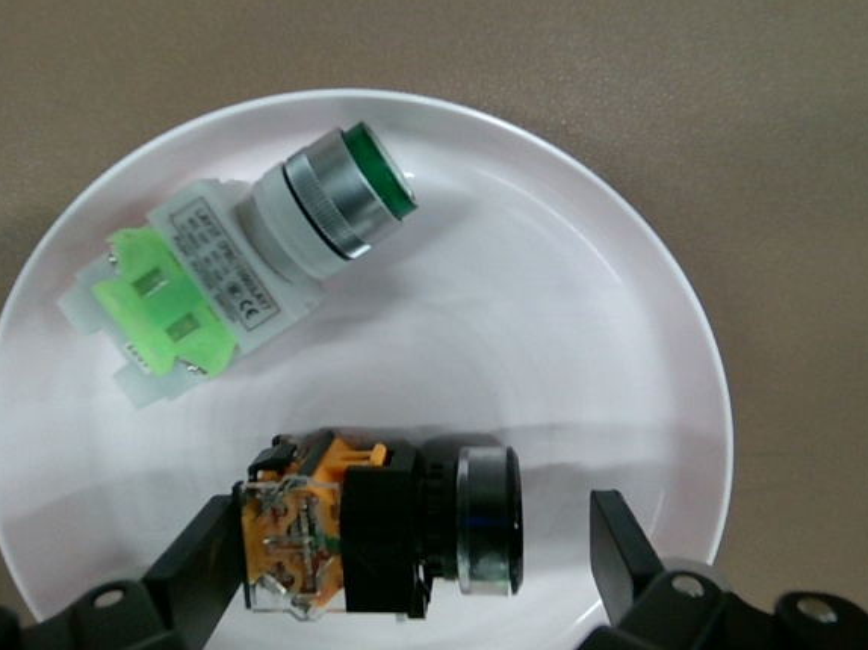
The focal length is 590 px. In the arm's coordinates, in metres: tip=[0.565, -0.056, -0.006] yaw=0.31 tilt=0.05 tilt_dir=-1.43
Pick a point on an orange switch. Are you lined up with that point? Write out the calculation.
Orange switch: at (378, 528)
Going straight down, the gripper lands at: (416, 502)
Offset right in the picture ≈ -0.006 m
Offset up in the picture ≈ 0.009 m (as if seen from straight overhead; perspective puts the point's pixel below the landing spot)
Picture right, in the arm's axes = (cos(yaw), sin(yaw)) = (cos(0.31), sin(0.31)) = (0.952, 0.305)
Picture up, in the arm's axes = (-sin(yaw), cos(yaw)) = (-0.305, 0.952)
Move = offset right * picture right + offset up * picture up = -0.006 * (0.952, 0.305) + 0.009 * (-0.305, 0.952) = (-0.008, 0.007) m
Goal = tip + move = (0.565, -0.056) + (-0.008, 0.007) = (0.557, -0.049) m
Length of the move = sqrt((-0.008)^2 + 0.007^2) = 0.011 m
Lined up (within 0.02 m)? 0.011 < 0.02, so yes
